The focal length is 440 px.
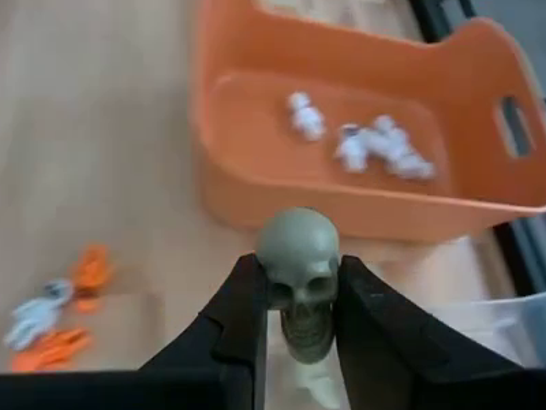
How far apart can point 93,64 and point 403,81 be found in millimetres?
217

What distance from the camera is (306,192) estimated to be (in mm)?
197

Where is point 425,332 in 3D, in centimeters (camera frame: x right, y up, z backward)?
(2.4, -2.0, -6.9)

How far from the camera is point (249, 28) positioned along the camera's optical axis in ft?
0.924

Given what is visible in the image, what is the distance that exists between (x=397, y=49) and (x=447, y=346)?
0.279 metres

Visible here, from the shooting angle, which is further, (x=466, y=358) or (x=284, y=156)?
(x=284, y=156)

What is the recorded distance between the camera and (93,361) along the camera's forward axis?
0.211 meters

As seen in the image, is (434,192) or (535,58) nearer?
(434,192)

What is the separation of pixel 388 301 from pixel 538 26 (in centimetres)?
252.9

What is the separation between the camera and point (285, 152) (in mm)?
291

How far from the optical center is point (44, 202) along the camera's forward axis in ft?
0.784

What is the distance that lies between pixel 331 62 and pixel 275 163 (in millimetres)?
86

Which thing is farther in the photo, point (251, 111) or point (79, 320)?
point (251, 111)

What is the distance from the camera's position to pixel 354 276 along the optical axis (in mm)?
94

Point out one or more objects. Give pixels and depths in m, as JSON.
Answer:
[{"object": "grey-tan skull", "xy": [299, 268], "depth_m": 0.096}]

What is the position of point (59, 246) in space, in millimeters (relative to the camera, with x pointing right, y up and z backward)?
(-112, -22, -231)

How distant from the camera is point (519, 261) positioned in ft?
0.973

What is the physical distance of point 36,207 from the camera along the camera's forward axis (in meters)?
0.237
